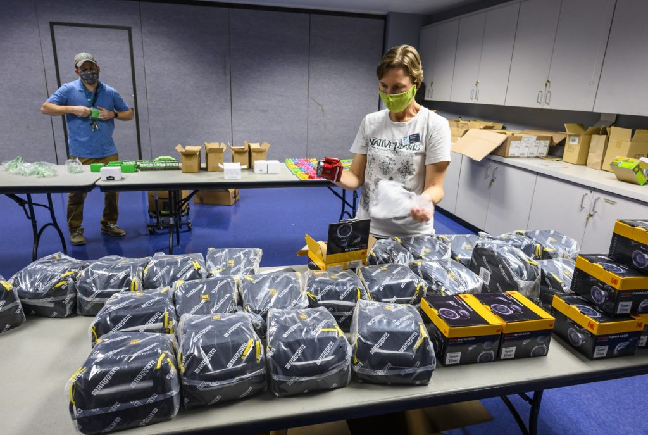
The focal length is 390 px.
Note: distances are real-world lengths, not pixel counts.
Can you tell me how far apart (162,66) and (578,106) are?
5459 millimetres

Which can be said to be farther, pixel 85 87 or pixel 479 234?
pixel 85 87

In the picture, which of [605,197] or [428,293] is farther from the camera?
[605,197]

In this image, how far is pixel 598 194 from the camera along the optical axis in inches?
122

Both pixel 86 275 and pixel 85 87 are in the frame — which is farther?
pixel 85 87

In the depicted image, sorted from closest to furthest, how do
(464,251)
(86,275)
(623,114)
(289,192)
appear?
(86,275) → (464,251) → (623,114) → (289,192)

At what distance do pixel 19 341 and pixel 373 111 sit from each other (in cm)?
616

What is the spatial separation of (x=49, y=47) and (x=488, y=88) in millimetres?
5962

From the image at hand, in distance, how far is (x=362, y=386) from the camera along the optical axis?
1.09 meters

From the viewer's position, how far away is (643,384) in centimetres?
223

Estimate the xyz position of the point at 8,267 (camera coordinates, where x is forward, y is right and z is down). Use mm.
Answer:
(3303, -2649, 420)

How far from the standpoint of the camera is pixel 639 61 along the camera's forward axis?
311 centimetres

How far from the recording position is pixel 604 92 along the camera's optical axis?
134 inches

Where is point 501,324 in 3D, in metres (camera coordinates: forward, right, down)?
(1.16, 0.52, 0.32)

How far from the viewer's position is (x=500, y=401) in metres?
2.09

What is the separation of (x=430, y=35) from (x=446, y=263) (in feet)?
18.7

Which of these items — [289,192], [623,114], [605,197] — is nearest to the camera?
[605,197]

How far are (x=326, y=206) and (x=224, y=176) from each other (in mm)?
2109

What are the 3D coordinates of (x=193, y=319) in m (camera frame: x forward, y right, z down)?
(1.10, -0.36, 0.29)

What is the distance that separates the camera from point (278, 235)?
4.31 metres

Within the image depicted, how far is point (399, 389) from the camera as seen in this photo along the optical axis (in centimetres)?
108

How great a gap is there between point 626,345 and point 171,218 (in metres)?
3.47

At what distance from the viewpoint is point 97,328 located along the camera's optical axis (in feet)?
3.74
